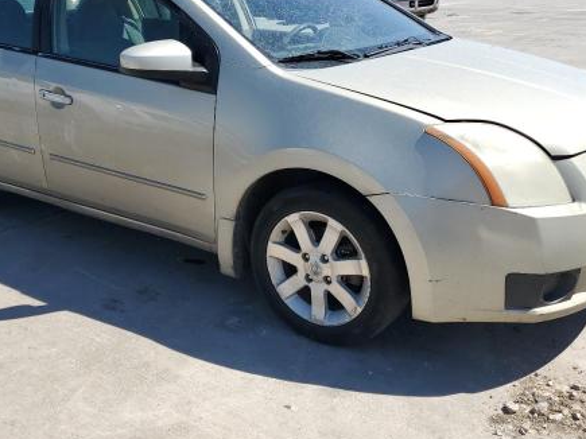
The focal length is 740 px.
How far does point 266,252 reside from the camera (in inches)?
132

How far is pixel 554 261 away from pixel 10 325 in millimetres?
2456

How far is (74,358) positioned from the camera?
323cm

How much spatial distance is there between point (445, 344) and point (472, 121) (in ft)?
3.36

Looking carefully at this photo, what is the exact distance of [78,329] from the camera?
11.4 ft

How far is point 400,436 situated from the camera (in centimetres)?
272

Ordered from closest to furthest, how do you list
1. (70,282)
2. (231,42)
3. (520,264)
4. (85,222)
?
(520,264) < (231,42) < (70,282) < (85,222)

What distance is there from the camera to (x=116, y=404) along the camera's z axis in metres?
2.90

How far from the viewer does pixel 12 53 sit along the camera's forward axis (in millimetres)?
4117

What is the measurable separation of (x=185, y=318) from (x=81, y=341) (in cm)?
50

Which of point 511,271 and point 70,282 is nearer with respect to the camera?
point 511,271

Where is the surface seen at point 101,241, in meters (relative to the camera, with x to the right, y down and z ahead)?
(-1.17, 0.14, 4.52)

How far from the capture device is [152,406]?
289 cm

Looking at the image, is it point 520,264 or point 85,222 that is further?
point 85,222

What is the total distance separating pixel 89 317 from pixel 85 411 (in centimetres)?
80

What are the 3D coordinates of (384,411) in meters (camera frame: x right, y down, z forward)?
(0.35, 0.73, 2.87)

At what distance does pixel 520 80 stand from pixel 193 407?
2.00 m

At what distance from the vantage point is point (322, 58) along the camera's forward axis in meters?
3.44

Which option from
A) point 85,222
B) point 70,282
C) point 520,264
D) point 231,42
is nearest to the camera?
point 520,264

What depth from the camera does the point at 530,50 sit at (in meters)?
12.5

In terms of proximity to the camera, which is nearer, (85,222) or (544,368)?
(544,368)

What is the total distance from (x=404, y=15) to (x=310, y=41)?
1.07 m

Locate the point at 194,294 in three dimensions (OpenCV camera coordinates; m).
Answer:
(-0.51, 0.39, 3.83)
